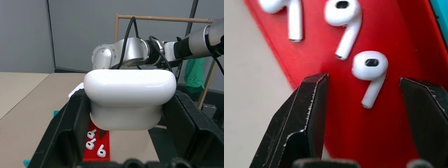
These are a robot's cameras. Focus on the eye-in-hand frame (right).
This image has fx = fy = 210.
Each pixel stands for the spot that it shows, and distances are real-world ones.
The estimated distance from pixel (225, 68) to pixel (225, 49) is 1.0 centimeters.
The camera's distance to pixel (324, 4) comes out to 10.3 centimeters.
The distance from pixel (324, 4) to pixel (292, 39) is 2.5 centimeters.
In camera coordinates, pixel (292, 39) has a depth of 10.5 centimeters.
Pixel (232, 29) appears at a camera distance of 10.5 centimeters.
